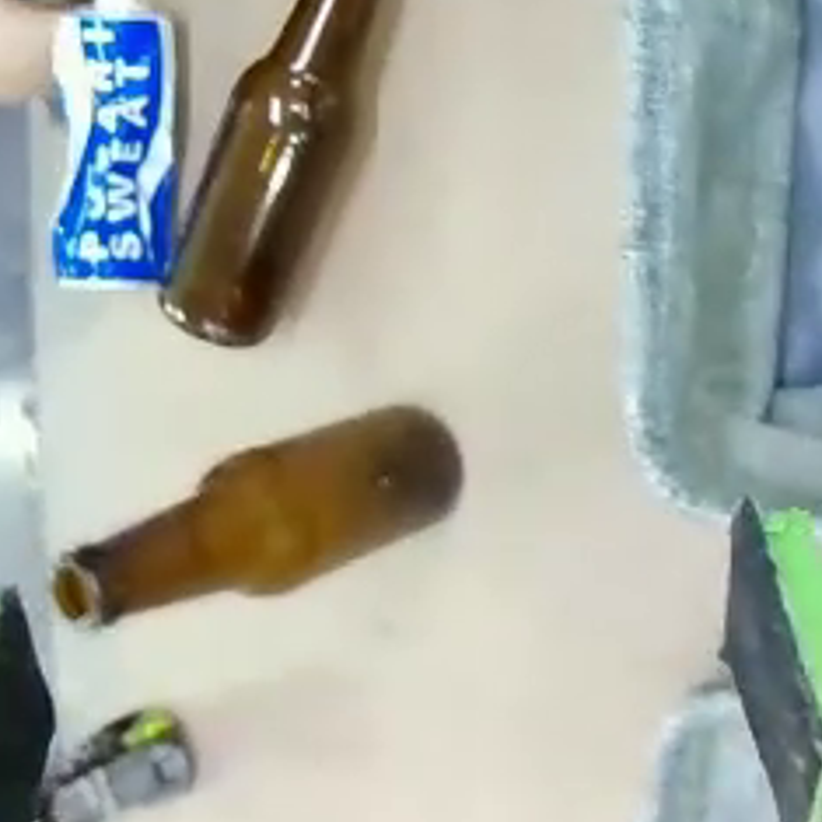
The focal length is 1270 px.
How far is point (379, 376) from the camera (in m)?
0.53
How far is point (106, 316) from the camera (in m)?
0.63
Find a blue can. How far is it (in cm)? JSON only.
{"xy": [110, 145], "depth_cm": 56.7}
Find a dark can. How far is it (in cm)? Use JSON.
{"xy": [120, 778], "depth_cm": 58.1}
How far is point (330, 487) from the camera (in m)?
0.45
